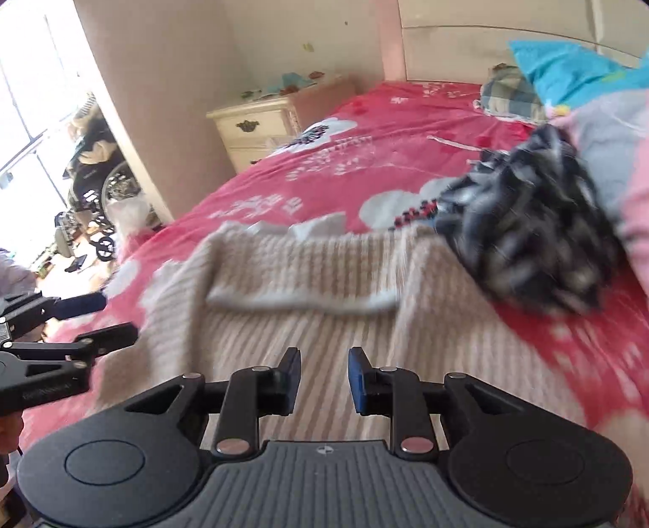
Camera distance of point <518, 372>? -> 16.8 cm
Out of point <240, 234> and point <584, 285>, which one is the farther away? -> point <240, 234>
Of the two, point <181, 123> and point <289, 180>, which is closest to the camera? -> point <289, 180>
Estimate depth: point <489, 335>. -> 20.5 cm
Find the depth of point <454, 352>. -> 20.5 cm
